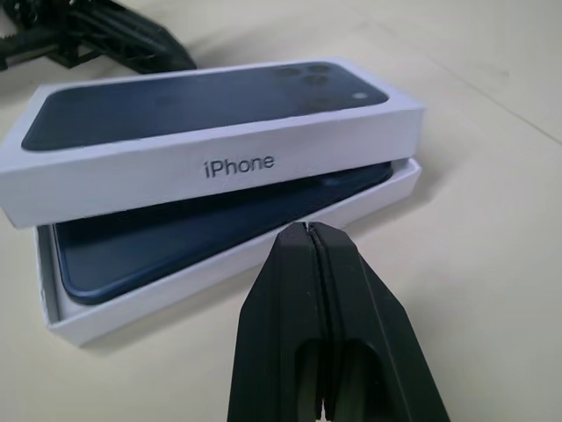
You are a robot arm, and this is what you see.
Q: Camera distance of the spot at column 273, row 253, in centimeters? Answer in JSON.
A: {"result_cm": 7.7}
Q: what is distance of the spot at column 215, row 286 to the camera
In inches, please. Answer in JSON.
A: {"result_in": 5.3}
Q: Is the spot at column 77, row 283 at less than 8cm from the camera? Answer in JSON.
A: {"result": false}
